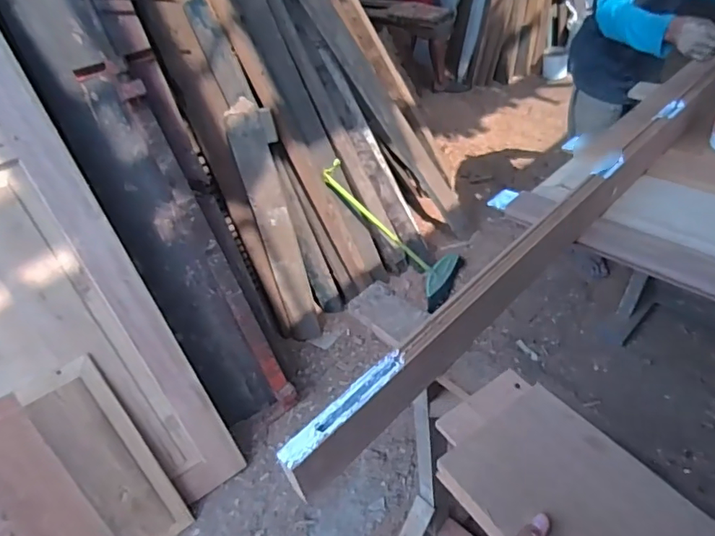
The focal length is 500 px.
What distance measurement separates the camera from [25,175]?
1215mm

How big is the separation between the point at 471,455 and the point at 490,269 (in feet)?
1.121

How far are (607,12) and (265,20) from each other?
1043 mm

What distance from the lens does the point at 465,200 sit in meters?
2.715

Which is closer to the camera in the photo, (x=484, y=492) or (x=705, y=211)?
(x=484, y=492)

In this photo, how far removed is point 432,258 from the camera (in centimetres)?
219.6

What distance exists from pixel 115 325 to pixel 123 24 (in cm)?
78.2

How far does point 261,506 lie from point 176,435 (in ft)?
1.088

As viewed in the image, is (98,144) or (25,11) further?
(98,144)

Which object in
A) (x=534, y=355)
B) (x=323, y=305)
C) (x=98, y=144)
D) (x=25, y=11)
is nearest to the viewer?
(x=25, y=11)

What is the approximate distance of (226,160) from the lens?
5.486 feet

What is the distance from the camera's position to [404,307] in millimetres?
965

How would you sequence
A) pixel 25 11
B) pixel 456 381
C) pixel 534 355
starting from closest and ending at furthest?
pixel 456 381 < pixel 25 11 < pixel 534 355

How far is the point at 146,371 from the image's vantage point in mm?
1484

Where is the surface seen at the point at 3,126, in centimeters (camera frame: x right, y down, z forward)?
(-77.8, -31.5, 116.3)

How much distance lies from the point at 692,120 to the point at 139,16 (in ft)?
4.881

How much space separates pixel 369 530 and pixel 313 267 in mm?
927

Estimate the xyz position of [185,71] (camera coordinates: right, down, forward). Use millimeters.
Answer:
(-514, -593, 1527)

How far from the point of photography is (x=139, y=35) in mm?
1330

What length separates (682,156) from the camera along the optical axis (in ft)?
3.960

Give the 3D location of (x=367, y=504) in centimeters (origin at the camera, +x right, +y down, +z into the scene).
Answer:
(3.3, 69.8, 154.3)

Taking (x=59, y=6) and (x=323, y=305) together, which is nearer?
(x=59, y=6)

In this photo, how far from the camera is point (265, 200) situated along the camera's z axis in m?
1.726
